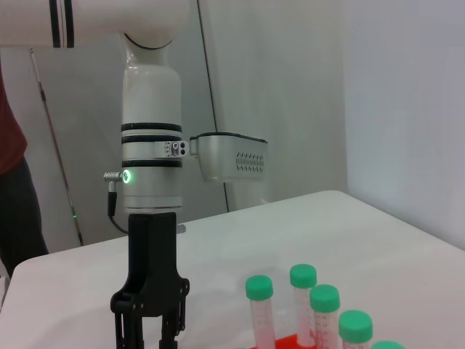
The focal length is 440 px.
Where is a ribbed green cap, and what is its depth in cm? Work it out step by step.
Position in the image: (325, 301)
Edge pixels: (310, 298), (338, 298)
Apparent span = 338 − 310 = 28 px
True span ≈ 1.8 cm
Depth = focal length × true span ÷ apparent span = 440 × 1.8 ÷ 28 = 28.3 cm
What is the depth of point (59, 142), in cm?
162.8
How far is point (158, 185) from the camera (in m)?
0.39
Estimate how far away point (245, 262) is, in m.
0.62
